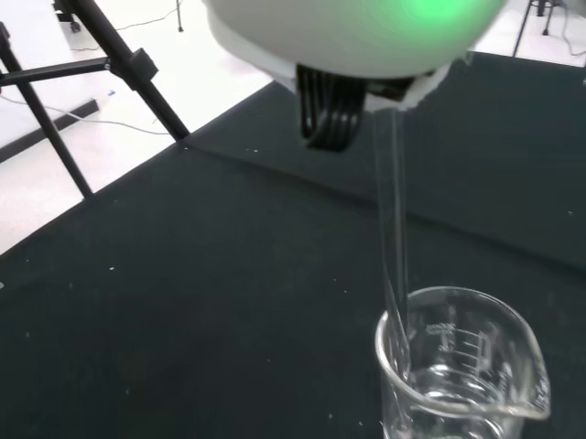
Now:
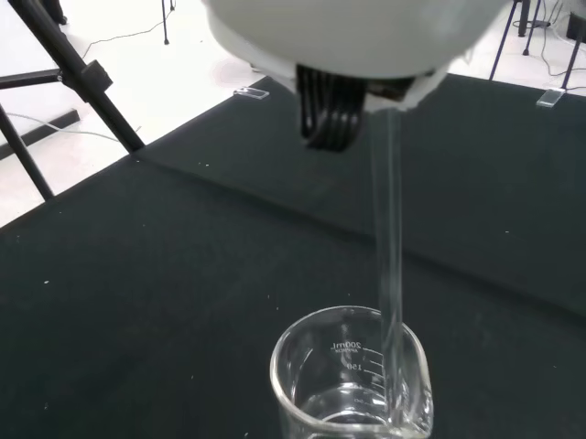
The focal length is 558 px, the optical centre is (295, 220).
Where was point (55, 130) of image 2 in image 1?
[76, 119]
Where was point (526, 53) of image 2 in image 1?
[545, 33]
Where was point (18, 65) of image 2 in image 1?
[38, 55]
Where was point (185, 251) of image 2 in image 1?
[245, 236]
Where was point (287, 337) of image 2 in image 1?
[388, 319]
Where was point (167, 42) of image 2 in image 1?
[181, 29]
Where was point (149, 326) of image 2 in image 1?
[219, 310]
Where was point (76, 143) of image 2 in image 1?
[97, 132]
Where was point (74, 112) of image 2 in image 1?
[93, 101]
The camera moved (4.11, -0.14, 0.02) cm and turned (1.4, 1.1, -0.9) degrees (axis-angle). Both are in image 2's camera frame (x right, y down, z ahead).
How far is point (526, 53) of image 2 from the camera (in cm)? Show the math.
Match in image 1: (545, 33)
Lens distortion: small
Without the rotation = (545, 33) rotated by (-1.4, -1.1, 0.9) degrees = (533, 53)
Disparity in x = 533 - 526 = 7 px, too small to triangulate
Depth ~ 255.0 cm
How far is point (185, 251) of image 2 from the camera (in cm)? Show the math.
Match in image 1: (245, 236)
Lens distortion: small
Without the rotation = (245, 236) rotated by (-1.4, -1.1, 0.9) degrees = (234, 249)
Disparity in x = 234 - 185 = 49 px
Pixels from centre = 234 - 295 = -61 px
Depth = (focal length * move right - pixels from centre * move ahead) / disparity = (558 * 4.11 - (-61) * 0.02) / 49 = (2293.38 - (-1.22)) / 49 = 2294.6 / 49 = 46.8 cm
